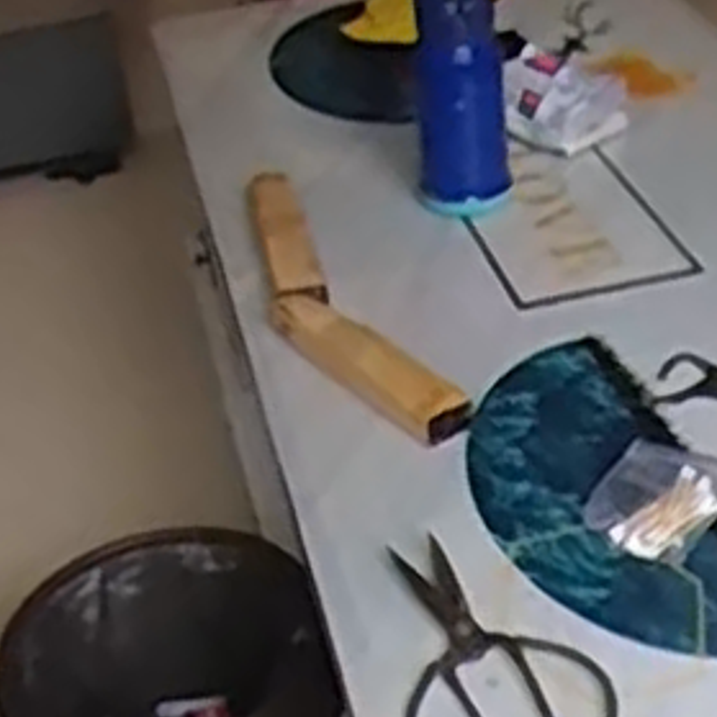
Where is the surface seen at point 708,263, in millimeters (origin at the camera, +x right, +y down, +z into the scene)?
(291, -79, 1278)

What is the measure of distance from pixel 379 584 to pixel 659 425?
0.25 meters

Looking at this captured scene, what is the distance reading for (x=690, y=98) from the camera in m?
1.56

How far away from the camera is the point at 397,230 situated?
1.39 m

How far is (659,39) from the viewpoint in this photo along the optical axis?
1.74 metres

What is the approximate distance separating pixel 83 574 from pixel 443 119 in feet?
1.65

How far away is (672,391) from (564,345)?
0.326 ft

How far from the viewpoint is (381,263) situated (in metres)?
1.36

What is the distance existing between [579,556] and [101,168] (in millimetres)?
1664

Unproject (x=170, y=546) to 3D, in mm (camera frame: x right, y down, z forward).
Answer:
(-148, 148, 1212)

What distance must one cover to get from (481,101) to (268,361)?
32.0 cm

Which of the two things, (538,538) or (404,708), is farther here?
(538,538)

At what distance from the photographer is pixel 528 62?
1501 millimetres

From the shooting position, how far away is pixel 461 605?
0.93 m

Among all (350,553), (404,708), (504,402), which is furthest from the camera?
(504,402)

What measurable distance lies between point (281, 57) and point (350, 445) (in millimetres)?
795

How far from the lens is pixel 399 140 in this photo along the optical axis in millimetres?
1453

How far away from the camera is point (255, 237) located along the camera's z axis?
51.87 inches

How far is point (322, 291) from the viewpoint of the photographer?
127.8 centimetres

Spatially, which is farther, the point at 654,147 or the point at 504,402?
the point at 654,147

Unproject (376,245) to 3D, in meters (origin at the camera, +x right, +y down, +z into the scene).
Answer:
(0.016, -0.102, 1.378)

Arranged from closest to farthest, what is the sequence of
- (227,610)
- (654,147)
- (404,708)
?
(404,708), (227,610), (654,147)
